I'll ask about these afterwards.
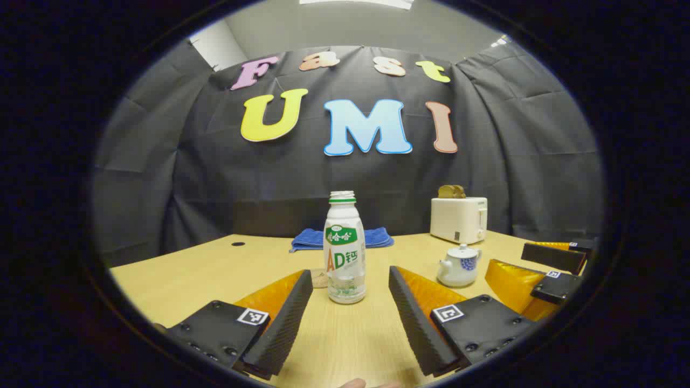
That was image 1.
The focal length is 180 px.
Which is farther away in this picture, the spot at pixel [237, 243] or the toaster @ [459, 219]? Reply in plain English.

The spot at pixel [237, 243] lies farther out.

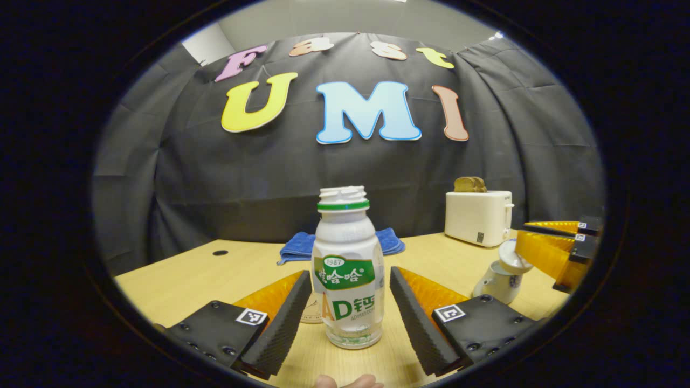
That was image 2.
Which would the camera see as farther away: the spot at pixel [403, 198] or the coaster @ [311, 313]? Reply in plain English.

The spot at pixel [403, 198] is further.

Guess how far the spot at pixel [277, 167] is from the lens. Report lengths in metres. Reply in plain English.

About 0.56 m from the camera.

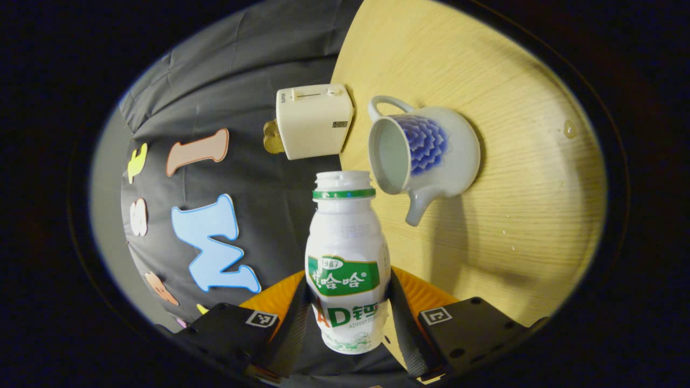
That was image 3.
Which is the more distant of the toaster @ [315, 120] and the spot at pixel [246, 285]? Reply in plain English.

The more distant is the spot at pixel [246, 285].

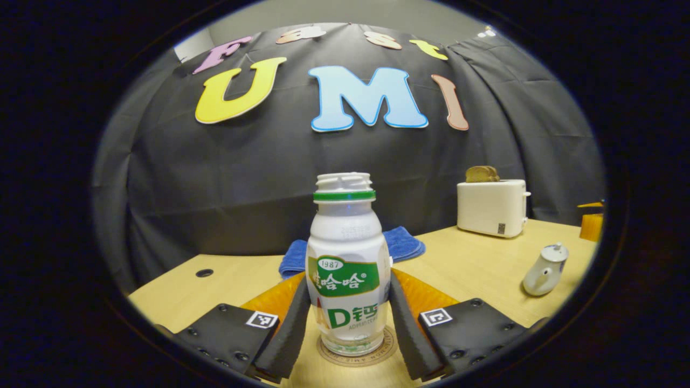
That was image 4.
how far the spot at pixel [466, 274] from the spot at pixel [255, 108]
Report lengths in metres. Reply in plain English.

Roughly 0.71 m.

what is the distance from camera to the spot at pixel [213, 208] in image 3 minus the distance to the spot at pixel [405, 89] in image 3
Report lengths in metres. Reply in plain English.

The gap is 0.28 m.

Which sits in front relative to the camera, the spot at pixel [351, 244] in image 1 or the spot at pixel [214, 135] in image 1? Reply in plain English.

The spot at pixel [351, 244] in image 1.

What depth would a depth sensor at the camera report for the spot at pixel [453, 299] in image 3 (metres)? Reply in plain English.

That's 0.07 m.

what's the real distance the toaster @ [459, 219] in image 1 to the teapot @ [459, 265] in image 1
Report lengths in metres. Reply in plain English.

Approximately 0.32 m.

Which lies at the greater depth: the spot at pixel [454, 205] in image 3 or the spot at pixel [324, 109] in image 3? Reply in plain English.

Probably the spot at pixel [324, 109] in image 3.

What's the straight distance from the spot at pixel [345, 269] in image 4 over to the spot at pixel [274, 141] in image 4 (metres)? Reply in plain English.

~0.44 m

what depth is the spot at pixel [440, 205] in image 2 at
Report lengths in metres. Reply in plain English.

Around 0.59 m.

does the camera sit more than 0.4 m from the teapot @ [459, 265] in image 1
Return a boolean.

false

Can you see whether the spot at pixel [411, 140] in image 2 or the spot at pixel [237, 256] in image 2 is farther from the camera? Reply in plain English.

The more distant is the spot at pixel [411, 140] in image 2.

